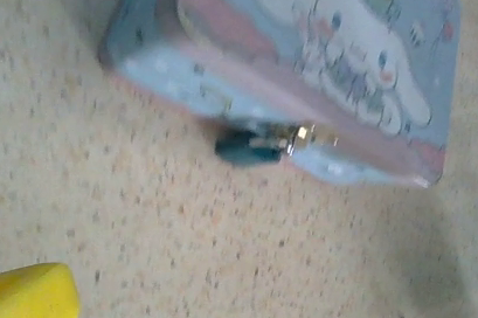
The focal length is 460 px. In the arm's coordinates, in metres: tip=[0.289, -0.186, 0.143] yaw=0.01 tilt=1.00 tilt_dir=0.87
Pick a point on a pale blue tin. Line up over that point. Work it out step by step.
Pale blue tin: at (292, 18)
Where the gripper would land: (72, 254)
Error right in the picture ≈ 0.049 m
Error up in the picture ≈ 0.094 m
Picture right, in the arm's axes = (cos(yaw), sin(yaw)) = (cos(0.01), sin(0.01)) = (1.000, 0.010)
Picture up, in the arm's axes = (-sin(yaw), cos(yaw)) = (-0.010, 1.000)
Move = error right × picture right + error up × picture up = 0.049 × (1.000, 0.010) + 0.094 × (-0.010, 1.000) = (0.048, 0.094) m
Target = tip + move = (0.289, -0.186) + (0.048, 0.094) = (0.337, -0.092) m
Length of the move = √(0.048² + 0.094²) = 0.106 m
Lined up before the move (within 0.02 m)? 0.106 ≥ 0.02, so no
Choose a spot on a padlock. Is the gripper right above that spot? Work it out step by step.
Padlock: at (253, 146)
Where the gripper would land: (72, 254)
Error right in the picture ≈ 0.068 m
Error up in the picture ≈ 0.049 m
Picture right, in the arm's axes = (cos(yaw), sin(yaw)) = (cos(0.01), sin(0.01)) = (1.000, 0.010)
Picture up, in the arm's axes = (-sin(yaw), cos(yaw)) = (-0.010, 1.000)
Move = error right × picture right + error up × picture up = 0.068 × (1.000, 0.010) + 0.049 × (-0.010, 1.000) = (0.068, 0.050) m
Target = tip + move = (0.289, -0.186) + (0.068, 0.050) = (0.357, -0.136) m
Length of the move = √(0.068² + 0.050²) = 0.084 m
Lined up (within 0.02 m)? 0.084 ≥ 0.02, so no
